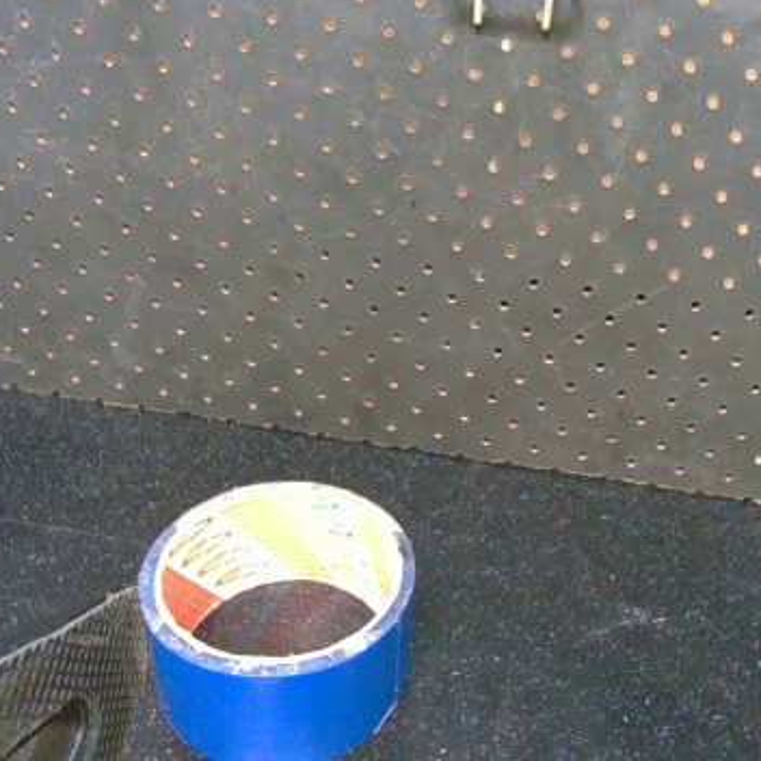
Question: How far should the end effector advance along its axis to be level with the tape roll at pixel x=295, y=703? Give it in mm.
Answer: 67 millimetres.

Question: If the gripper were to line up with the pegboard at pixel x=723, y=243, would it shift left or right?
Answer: Right.

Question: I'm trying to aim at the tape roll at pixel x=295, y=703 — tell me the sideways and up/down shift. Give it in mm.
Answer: 58 millimetres to the left and 114 millimetres down.

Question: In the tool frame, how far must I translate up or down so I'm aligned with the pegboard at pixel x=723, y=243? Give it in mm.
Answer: 24 millimetres down.

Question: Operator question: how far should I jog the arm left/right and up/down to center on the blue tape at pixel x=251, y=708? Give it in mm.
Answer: 70 millimetres to the left and 113 millimetres down.

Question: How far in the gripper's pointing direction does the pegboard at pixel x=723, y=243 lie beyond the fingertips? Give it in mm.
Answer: 239 millimetres.

